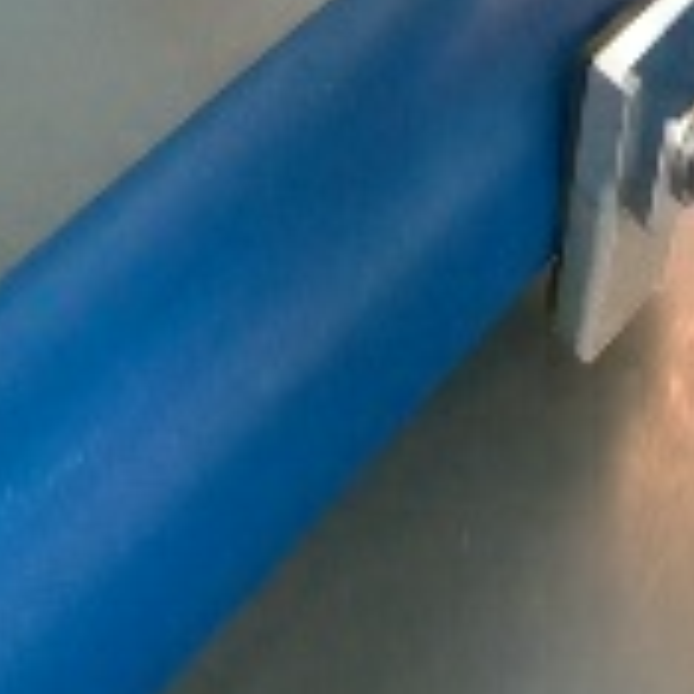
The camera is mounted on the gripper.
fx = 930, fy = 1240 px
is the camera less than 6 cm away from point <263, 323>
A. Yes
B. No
B.

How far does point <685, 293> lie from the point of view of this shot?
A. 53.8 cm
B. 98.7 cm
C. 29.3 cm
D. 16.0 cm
D.

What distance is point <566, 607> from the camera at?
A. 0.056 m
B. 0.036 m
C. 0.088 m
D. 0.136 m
D.

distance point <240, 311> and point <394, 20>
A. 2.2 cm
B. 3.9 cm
B.

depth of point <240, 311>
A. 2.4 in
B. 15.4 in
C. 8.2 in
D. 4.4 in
D.

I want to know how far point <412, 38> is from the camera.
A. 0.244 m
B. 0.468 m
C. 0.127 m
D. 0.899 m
C.

